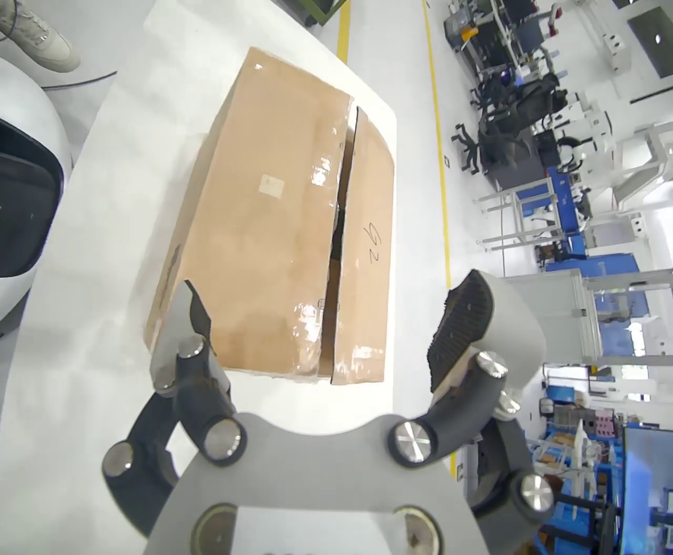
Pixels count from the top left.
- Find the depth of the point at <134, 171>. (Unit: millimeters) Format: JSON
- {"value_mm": 305}
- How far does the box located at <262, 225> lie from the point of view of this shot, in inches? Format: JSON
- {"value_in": 8.4}
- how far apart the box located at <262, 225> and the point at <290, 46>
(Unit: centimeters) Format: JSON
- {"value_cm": 51.1}
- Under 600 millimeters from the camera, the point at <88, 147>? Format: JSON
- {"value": true}
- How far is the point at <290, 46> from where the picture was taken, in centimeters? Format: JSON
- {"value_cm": 49.5}
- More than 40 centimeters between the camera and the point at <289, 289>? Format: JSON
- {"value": false}
